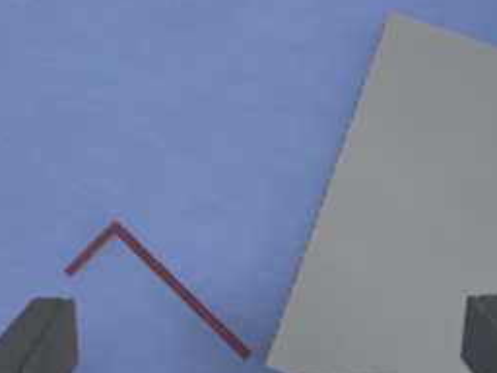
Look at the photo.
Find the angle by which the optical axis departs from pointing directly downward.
Around 14 degrees.

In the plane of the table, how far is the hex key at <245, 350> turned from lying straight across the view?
Around 42 degrees.

